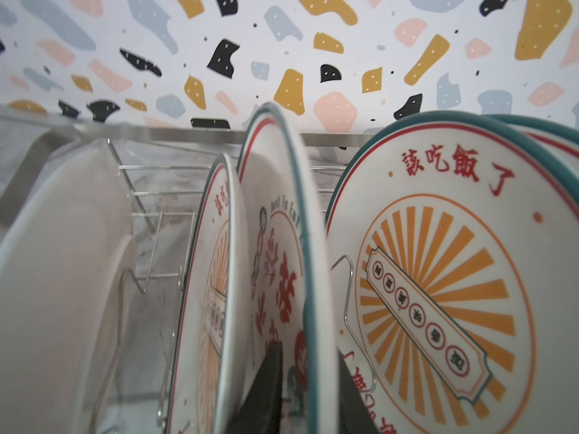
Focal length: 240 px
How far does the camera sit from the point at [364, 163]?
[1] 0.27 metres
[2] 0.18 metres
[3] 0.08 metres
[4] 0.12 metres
[2]
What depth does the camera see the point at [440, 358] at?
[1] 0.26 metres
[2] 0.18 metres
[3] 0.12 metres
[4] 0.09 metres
[3]
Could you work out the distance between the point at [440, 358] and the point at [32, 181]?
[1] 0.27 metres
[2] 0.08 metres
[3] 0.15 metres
[1]
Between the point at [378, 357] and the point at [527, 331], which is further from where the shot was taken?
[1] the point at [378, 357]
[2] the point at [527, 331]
[1]
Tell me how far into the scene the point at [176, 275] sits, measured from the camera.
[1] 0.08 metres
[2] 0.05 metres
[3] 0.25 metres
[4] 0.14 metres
[3]
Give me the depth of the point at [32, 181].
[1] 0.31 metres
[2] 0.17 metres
[2]
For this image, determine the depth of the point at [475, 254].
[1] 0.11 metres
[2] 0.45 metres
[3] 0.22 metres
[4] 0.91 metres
[1]
